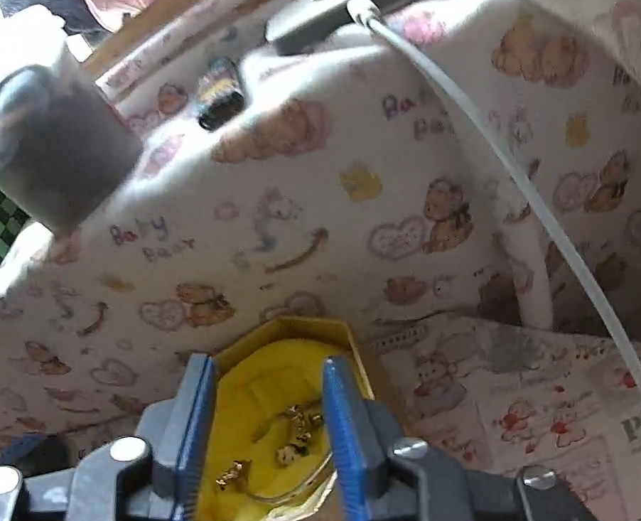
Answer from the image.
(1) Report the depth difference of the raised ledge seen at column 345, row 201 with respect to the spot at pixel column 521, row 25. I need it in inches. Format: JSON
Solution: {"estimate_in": 1.9}
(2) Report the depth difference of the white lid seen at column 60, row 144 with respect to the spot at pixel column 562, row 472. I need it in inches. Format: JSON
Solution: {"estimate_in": 1.0}
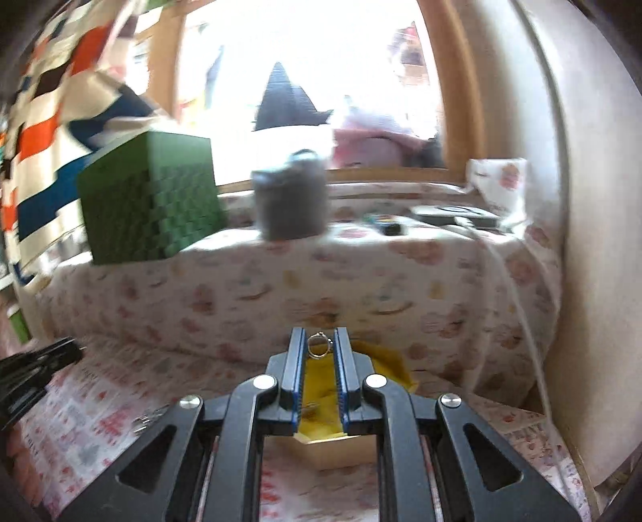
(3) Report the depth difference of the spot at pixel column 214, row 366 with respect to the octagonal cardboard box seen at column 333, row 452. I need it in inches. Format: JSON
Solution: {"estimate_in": 5.1}
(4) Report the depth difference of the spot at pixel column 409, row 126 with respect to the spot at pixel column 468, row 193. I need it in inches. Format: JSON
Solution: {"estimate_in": 2.3}
